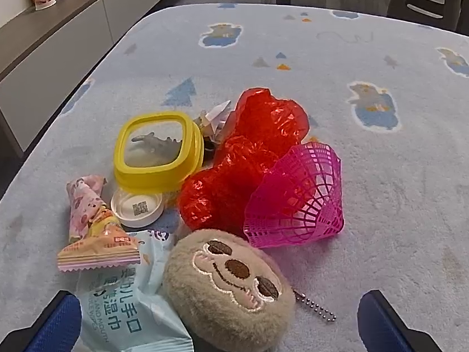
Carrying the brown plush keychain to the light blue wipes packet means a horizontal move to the left in the frame.
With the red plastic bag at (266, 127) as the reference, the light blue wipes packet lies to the left in the picture.
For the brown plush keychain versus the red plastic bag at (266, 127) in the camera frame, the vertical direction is down.
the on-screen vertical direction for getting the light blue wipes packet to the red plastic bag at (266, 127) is up
